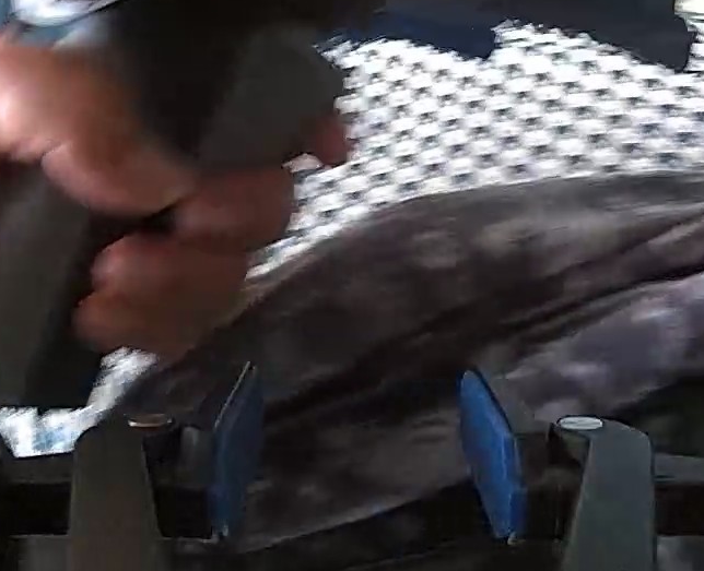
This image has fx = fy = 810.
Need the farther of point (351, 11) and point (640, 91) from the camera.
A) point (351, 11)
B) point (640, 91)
B

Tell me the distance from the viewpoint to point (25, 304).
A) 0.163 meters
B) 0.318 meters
A

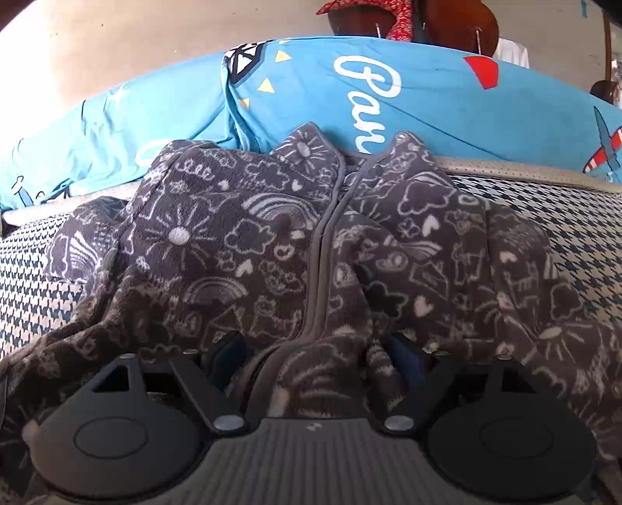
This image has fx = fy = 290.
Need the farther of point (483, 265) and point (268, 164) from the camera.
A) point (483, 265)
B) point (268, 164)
B

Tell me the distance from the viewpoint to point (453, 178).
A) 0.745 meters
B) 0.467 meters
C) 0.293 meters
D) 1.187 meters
C

